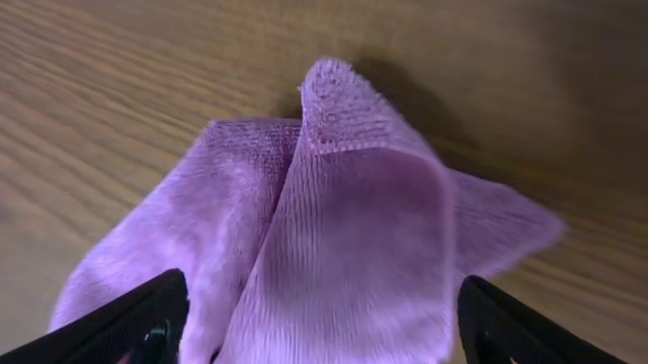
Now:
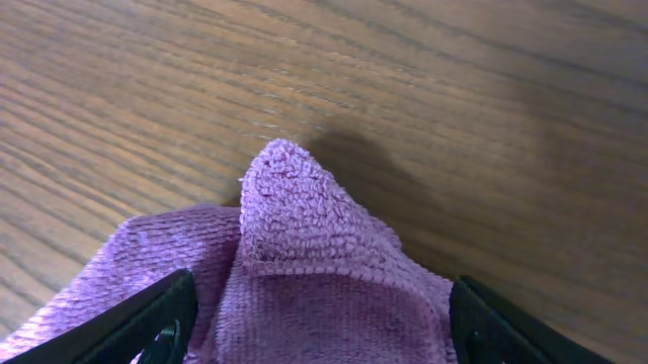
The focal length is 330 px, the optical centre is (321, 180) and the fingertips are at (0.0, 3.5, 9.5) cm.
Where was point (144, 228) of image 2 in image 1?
[226, 124]
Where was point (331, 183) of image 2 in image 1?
[370, 88]
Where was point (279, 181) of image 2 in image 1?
[331, 87]
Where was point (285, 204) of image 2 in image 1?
[337, 102]
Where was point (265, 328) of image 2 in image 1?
[323, 195]
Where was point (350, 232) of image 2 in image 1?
[388, 119]
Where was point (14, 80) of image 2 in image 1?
[87, 27]
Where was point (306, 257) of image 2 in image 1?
[355, 137]
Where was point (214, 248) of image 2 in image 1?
[276, 142]
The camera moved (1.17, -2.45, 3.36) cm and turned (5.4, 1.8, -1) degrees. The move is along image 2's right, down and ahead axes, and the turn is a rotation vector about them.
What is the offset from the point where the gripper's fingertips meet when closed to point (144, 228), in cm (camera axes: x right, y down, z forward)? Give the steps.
In image 1: (226, 124)
Lens distortion: small
Without the rotation = (226, 124) rotated by (-5.4, -1.8, 1) degrees = (217, 153)
Shift in y = 153 - 228 = -75 px
Pixels from centre = 153 - 180 = -27 px
Depth = (focal length * move down - pixels from centre * move ahead) / shift = (330 * (-2.45) - (-27) * 3.36) / (-75) = (-808.5 - (-90.72)) / (-75) = -717.78 / (-75) = 9.6 cm
Right of the camera = (x - centre x) * depth / focal length = (144 - 321) * 9.6 / 330 = -5.1 cm
Down from the camera = (y - centre y) * depth / focal length = (228 - 180) * 9.6 / 330 = 1.4 cm
Offset = (right, down, depth) - fingertips = (-5.1, 1.4, 9.6) - (0.0, 3.5, 9.5) = (-5.1, -2.1, 0.1) cm
If I closed now, would that point be between the fingertips? no
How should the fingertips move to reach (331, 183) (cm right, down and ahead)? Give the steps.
In image 1: (370, 88)
Lens distortion: small
Without the rotation = (370, 88) rotated by (-5.4, -1.8, 1) degrees = (360, 122)
Shift in y = 122 - 183 = -61 px
Pixels from centre = 122 - 180 = -58 px
Depth = (focal length * move down - pixels from centre * move ahead) / shift = (330 * (-2.45) - (-58) * 3.36) / (-61) = (-808.5 - (-194.88)) / (-61) = -613.62 / (-61) = 10.1 cm
Right of the camera = (x - centre x) * depth / focal length = (331 - 321) * 10.1 / 330 = 0.3 cm
Down from the camera = (y - centre y) * depth / focal length = (183 - 180) * 10.1 / 330 = 0.1 cm
Offset = (right, down, depth) - fingertips = (0.3, 0.1, 10.1) - (0.0, 3.5, 9.5) = (0.3, -3.4, 0.6) cm
If I closed now, would that point be between the fingertips? no
